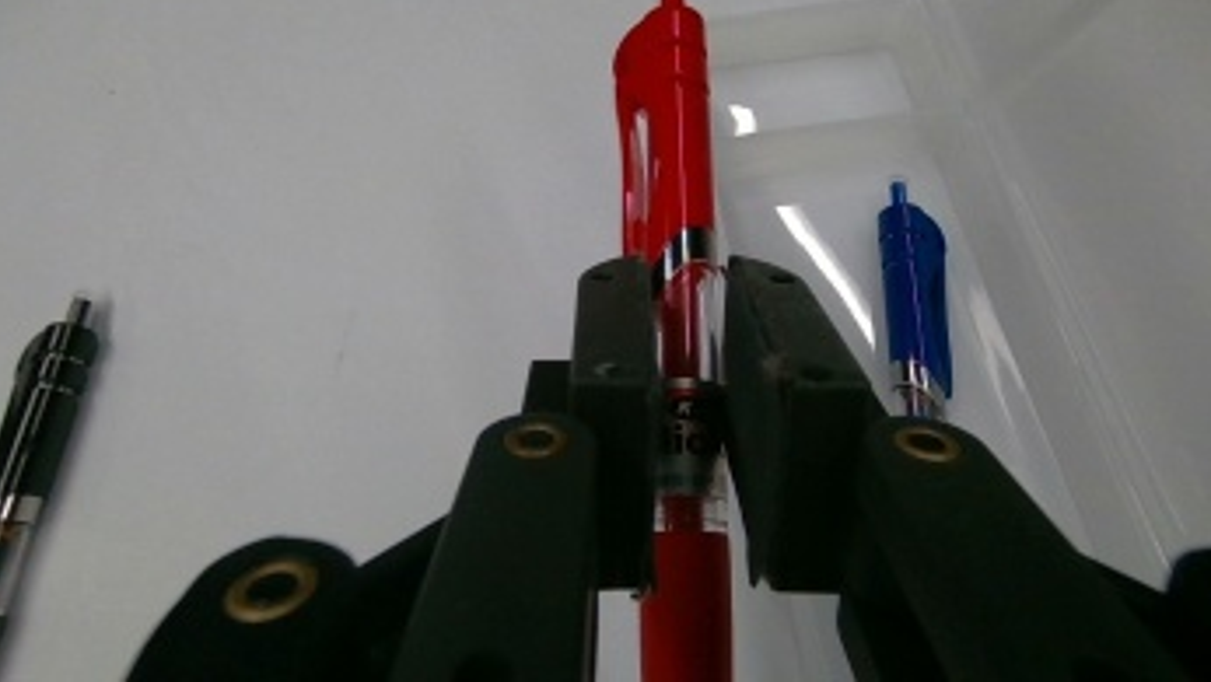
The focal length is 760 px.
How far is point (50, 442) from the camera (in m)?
0.183
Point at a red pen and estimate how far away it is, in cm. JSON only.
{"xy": [670, 141], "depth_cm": 10.3}
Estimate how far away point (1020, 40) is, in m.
0.188
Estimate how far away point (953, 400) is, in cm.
18.3
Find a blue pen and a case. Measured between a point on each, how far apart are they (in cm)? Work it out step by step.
Blue pen: at (915, 278), depth ≈ 18.7 cm
Case: at (1128, 159), depth ≈ 17.3 cm
Gap across the image ≈ 5.2 cm
Depth gap = 18.7 − 17.3 = 1.4 cm
Distance = √(gap across the image² + depth gap²) = √(5.2² + 1.4²) = 5.4 cm
